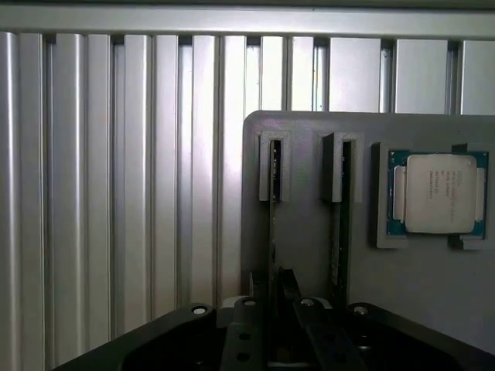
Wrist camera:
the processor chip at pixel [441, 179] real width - 3.8 centimetres.
